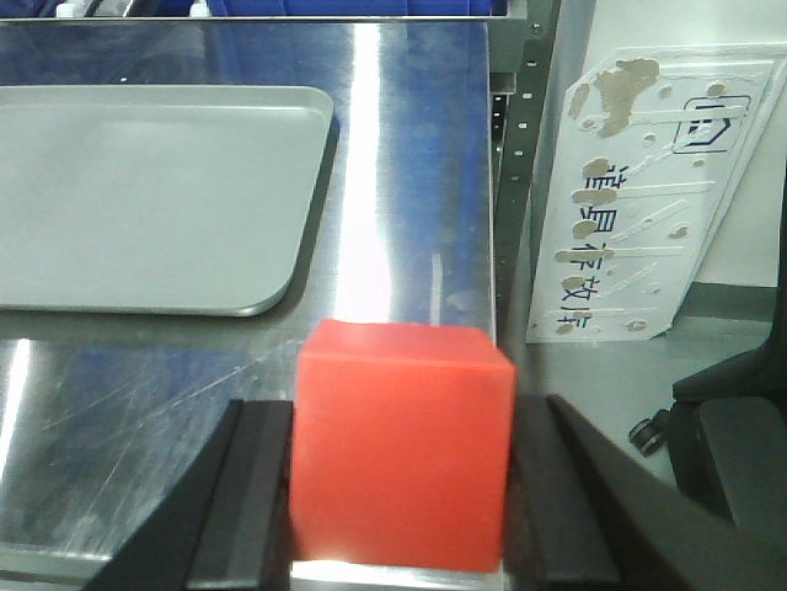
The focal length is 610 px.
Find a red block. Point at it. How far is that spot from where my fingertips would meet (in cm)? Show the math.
Where the fingertips would meet: at (394, 428), depth ~ 12.0 cm
Red block: at (406, 405), depth ~ 8.8 cm
Forward = object depth - fingertip depth = 8.8 - 12.0 = -3.2 cm
Right of the fingertips ~ 0.2 cm
Down from the fingertips ~ -1.1 cm
Straight-line distance = sqrt(forward**2 + right**2 + down**2) = sqrt((-3.2)**2 + 0.2**2 + (-1.1)**2) = 3.4 cm
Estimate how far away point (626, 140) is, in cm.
86.4
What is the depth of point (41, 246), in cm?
38.9
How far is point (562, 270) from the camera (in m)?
1.04
